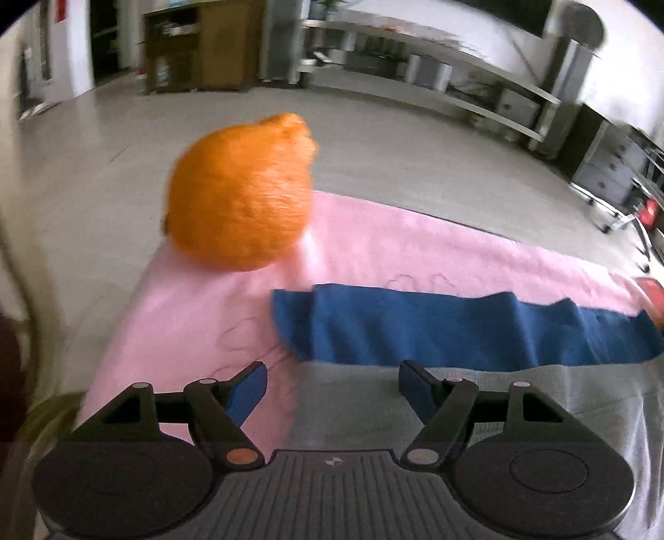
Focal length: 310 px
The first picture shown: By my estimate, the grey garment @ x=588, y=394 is 16.1 cm from the camera.
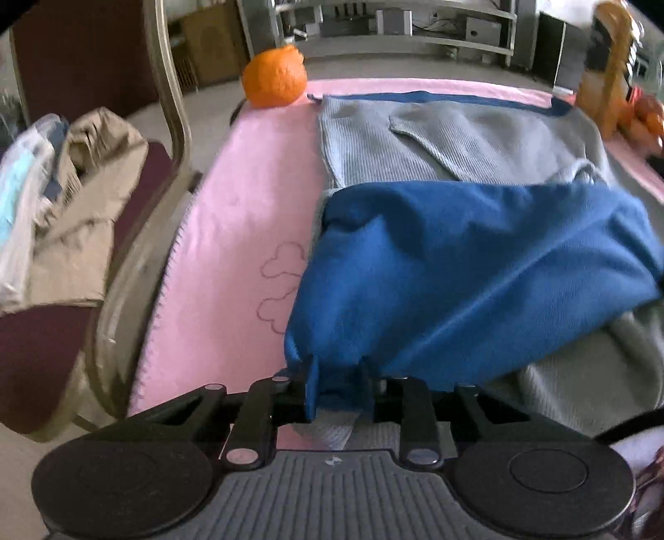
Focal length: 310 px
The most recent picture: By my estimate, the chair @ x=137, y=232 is 24.1 cm from the camera.
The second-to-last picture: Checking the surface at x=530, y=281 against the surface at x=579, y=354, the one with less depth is the surface at x=579, y=354.
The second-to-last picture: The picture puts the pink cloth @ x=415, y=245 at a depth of 24.1 cm.
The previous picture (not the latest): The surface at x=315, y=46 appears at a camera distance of 144.3 cm.
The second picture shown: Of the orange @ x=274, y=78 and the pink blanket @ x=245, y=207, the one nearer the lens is the pink blanket.
